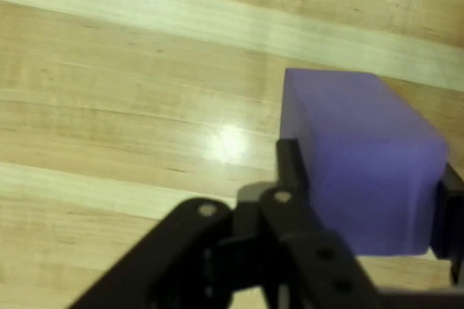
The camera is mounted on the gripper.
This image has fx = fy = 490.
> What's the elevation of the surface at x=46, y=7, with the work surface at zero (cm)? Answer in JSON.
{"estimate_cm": 0.0}
